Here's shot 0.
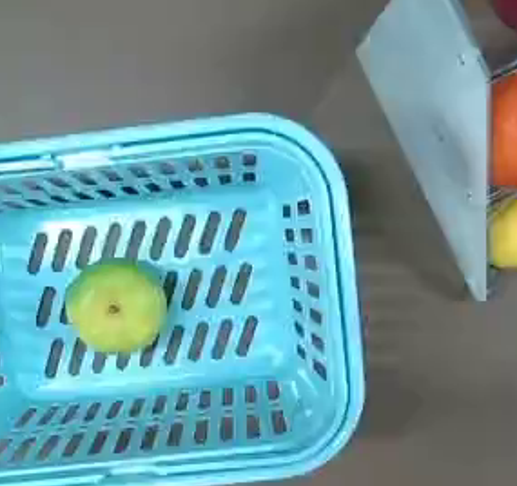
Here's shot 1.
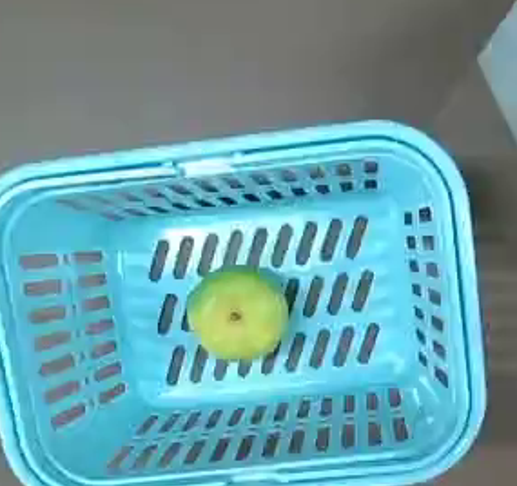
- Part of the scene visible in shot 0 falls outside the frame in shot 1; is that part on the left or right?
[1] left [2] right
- [2] right
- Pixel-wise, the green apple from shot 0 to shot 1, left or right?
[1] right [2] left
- [1] right
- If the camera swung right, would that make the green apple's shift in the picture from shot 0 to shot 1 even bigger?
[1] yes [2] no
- [2] no
